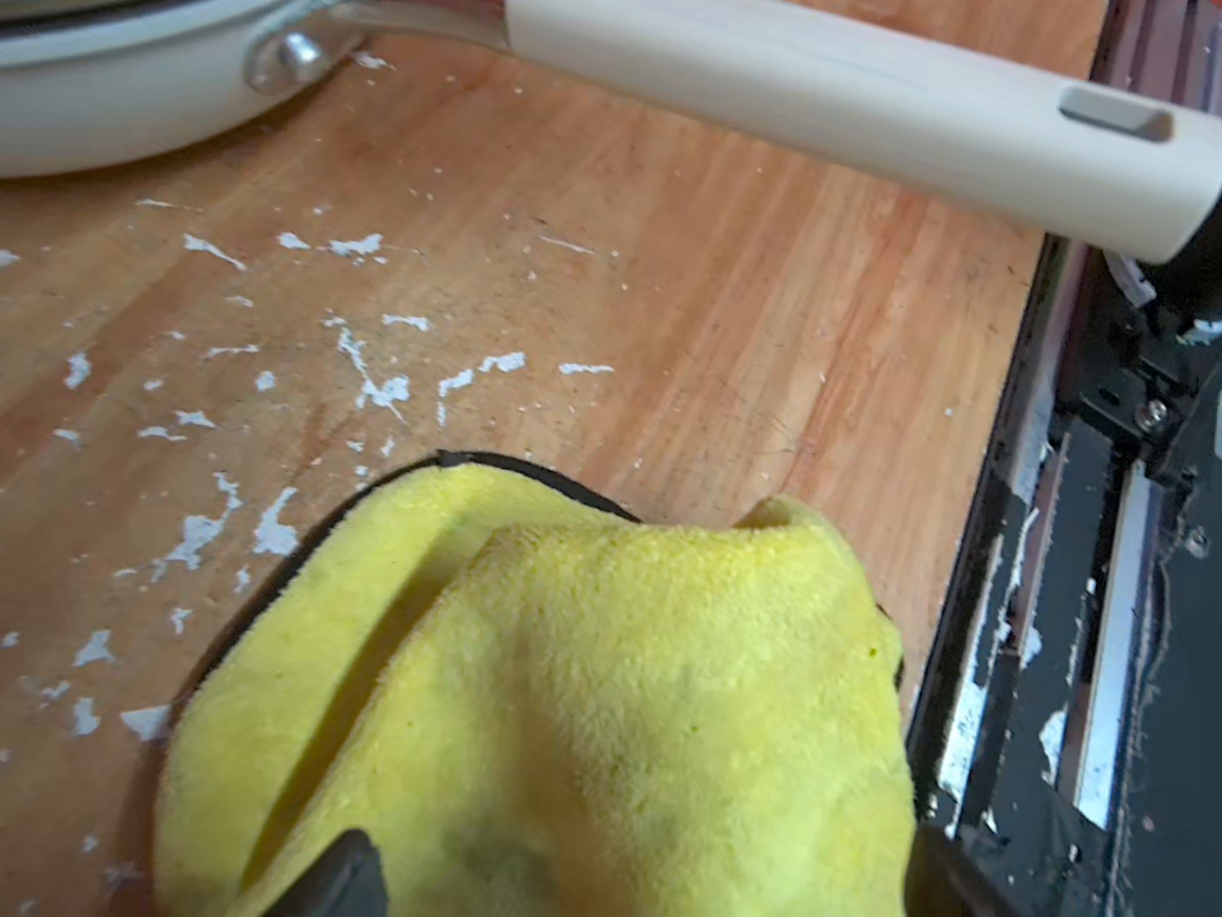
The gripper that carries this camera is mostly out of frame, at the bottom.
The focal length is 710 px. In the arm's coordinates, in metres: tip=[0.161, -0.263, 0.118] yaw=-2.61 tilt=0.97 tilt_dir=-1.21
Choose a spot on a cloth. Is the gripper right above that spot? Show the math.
Cloth: at (588, 703)
Where the gripper would land: (573, 858)
Offset right in the picture ≈ 0.001 m
Offset up in the picture ≈ 0.027 m
Picture right, in the arm's axes = (cos(yaw), sin(yaw)) = (cos(-2.61), sin(-2.61)) = (-0.862, -0.507)
Picture up, in the arm's axes = (-sin(yaw), cos(yaw)) = (0.507, -0.862)
Move = offset right * picture right + offset up * picture up = 0.001 * (-0.862, -0.507) + 0.027 * (0.507, -0.862) = (0.013, -0.024) m
New position = tip + move = (0.161, -0.263) + (0.013, -0.024) = (0.174, -0.287) m
Distance to move = sqrt(0.013^2 + (-0.024)^2) = 0.027 m
Lined up (within 0.02 m)? 0.027 >= 0.02, so no
